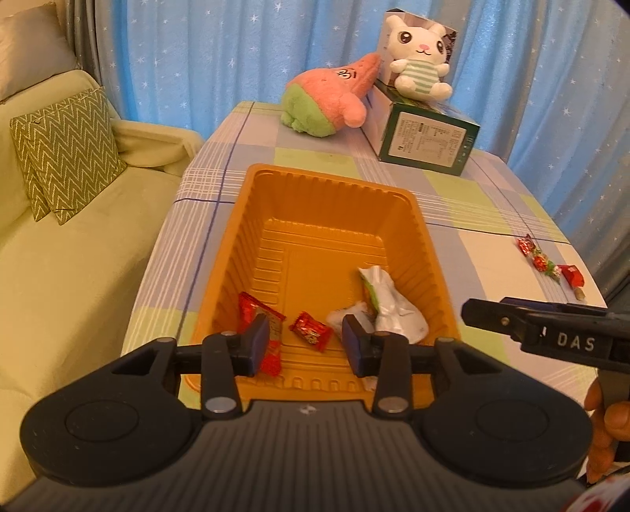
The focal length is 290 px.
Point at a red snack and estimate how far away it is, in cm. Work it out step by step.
Position in the image: (307, 327)
Edge pixels: (296, 318), (328, 341)
Span in the image = √((328 - 296)² + (341 - 318)²) = 39 px
Physical span ≈ 3.7 cm
Depth = focal length · physical span / span in the image = 290 · 3.7 / 39 = 27.5 cm
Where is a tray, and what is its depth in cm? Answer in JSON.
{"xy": [300, 232], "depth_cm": 37.4}
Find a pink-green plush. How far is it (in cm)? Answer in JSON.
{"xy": [322, 102], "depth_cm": 51.6}
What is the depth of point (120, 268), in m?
0.689
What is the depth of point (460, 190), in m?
0.531
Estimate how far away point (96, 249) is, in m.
0.700
